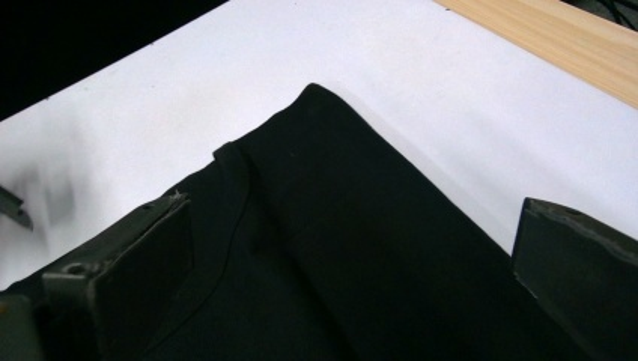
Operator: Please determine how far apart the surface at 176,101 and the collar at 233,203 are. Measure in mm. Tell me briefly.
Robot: The real-world distance between the surface at 176,101 and the collar at 233,203 is approximately 144 millimeters.
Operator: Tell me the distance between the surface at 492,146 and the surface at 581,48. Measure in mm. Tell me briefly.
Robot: Between the surface at 492,146 and the surface at 581,48, the distance is 141 millimeters.
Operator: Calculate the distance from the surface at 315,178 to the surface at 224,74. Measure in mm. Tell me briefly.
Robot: The surface at 315,178 and the surface at 224,74 are 162 millimeters apart.
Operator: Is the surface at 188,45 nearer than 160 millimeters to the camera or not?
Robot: No
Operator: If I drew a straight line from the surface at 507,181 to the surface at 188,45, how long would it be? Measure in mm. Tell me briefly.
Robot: The Euclidean distance from the surface at 507,181 to the surface at 188,45 measures 341 millimeters.
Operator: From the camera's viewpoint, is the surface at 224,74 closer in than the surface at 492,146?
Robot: No
